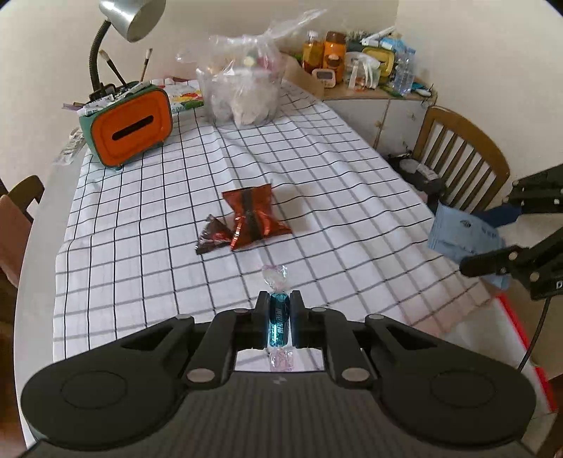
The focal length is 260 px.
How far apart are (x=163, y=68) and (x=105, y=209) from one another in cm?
61.9

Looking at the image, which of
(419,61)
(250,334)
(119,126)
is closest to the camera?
(250,334)

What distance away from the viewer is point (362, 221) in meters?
0.43

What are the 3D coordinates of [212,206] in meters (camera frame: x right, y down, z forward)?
(-0.112, -0.047, 0.429)

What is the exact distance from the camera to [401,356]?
2.48 inches

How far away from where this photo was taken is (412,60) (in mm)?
740

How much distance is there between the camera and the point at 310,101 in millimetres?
702

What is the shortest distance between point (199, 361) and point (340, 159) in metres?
0.53

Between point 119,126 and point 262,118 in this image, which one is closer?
point 119,126

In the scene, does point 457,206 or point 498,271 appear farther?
point 457,206

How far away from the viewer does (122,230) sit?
38.6cm

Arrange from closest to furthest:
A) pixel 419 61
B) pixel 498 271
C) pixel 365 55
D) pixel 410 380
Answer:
pixel 410 380, pixel 498 271, pixel 365 55, pixel 419 61

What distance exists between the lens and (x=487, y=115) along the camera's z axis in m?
0.67

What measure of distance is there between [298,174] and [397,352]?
456 millimetres

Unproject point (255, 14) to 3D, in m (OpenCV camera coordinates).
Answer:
(-0.081, -0.780, 0.688)

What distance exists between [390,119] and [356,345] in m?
1.01

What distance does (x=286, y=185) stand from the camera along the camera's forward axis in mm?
467

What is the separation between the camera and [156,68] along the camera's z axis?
71.2 centimetres

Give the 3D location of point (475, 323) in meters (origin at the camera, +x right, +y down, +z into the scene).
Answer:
(0.261, 0.117, 0.263)

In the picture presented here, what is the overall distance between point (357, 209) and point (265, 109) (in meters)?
0.34

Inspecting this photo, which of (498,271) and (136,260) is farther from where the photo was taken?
(136,260)

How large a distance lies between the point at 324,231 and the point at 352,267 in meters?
0.07

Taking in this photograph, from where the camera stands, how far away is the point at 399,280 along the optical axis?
357 mm
